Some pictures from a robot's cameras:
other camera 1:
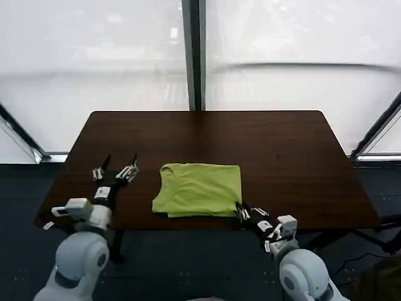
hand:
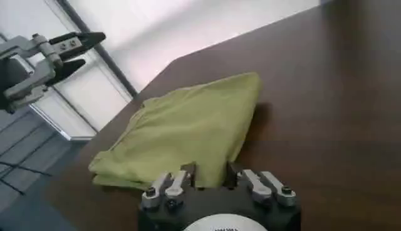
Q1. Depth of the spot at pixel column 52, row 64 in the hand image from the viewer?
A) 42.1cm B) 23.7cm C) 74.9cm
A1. B)

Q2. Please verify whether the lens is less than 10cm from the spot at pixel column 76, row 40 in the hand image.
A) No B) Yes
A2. A)

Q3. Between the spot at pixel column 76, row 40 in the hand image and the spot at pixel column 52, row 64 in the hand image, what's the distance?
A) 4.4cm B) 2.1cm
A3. A)

